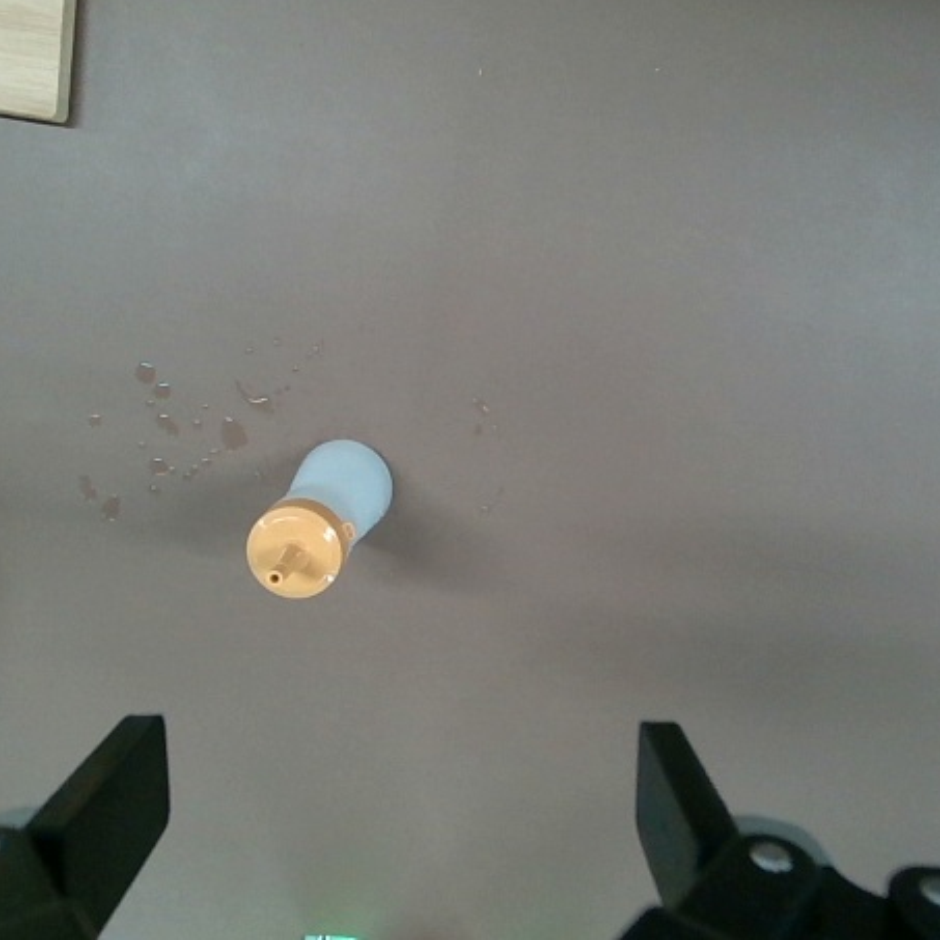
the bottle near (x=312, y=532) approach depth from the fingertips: 0.272 metres
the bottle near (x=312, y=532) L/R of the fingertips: left
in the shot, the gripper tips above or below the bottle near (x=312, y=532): below
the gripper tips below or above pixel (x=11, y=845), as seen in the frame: above
